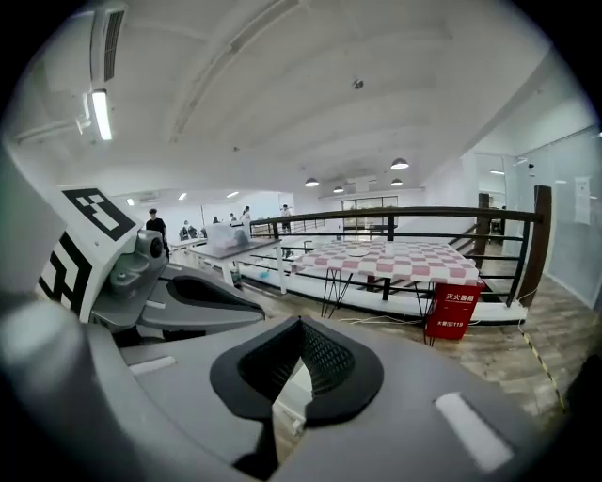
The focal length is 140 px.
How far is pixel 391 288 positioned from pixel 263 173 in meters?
4.787

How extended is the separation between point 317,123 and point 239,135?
2.117m

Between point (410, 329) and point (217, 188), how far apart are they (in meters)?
4.890

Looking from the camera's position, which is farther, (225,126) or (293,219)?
(225,126)

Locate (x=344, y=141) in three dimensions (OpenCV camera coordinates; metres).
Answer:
(1.418, -3.297, 3.882)

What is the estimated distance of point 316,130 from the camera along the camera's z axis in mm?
3376

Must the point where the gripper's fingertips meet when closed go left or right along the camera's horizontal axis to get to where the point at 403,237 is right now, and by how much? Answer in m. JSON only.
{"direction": "right", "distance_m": 0.930}

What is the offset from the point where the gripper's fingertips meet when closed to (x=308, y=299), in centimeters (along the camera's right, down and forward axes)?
(10.9, 61.6, 154.3)

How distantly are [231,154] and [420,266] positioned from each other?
15.745 ft

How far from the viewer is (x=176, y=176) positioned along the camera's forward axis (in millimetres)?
2769

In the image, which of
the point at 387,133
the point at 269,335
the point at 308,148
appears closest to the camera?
the point at 269,335

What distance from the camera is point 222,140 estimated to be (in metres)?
3.160

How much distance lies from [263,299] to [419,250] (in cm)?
170.9

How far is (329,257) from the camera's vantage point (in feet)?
2.823

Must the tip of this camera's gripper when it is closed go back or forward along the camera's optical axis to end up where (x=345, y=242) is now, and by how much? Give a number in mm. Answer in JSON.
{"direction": "forward", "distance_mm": 1129}

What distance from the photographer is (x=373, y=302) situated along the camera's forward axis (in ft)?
4.258

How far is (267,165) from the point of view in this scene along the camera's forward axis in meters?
4.421

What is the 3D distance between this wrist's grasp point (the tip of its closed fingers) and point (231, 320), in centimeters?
4.8

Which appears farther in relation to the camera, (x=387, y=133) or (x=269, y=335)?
(x=387, y=133)

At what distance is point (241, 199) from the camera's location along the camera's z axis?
5.514 metres

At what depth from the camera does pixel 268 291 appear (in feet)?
6.351

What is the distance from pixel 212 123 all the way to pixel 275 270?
369.7cm

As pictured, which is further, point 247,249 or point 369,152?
point 369,152

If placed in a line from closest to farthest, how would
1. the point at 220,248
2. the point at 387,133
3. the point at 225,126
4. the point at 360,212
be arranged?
the point at 360,212, the point at 220,248, the point at 225,126, the point at 387,133

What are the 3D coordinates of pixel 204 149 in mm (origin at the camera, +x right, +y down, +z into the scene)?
(-2588, -2569, 2986)

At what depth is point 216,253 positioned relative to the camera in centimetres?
124.6

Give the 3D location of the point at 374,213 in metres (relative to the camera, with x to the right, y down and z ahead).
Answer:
(0.644, -0.270, 1.138)
